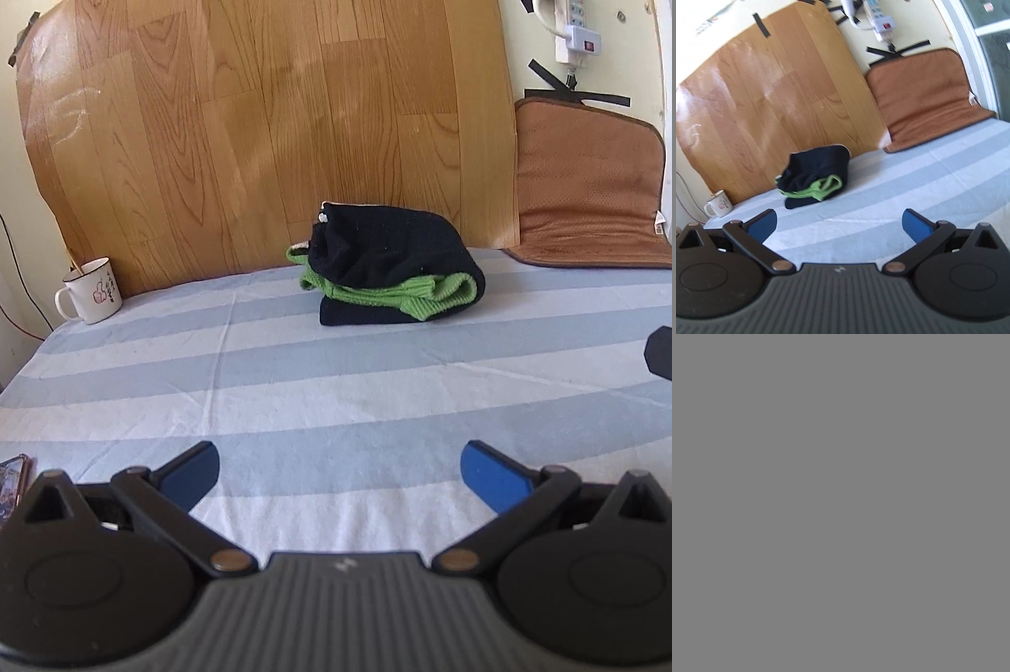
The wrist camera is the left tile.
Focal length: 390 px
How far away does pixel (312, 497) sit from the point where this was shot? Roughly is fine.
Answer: Maybe 23 cm.
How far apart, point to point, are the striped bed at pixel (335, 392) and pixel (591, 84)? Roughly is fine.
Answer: Estimated: 63 cm.
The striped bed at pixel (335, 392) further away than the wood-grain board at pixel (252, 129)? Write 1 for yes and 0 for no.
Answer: 0
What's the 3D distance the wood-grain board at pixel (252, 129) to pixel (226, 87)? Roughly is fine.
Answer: That's roughly 7 cm.
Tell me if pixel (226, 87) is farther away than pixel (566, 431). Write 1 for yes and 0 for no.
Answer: 1
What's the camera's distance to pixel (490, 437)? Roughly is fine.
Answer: Looks like 25 cm.
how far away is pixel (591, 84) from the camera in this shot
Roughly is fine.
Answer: Close to 42 cm.
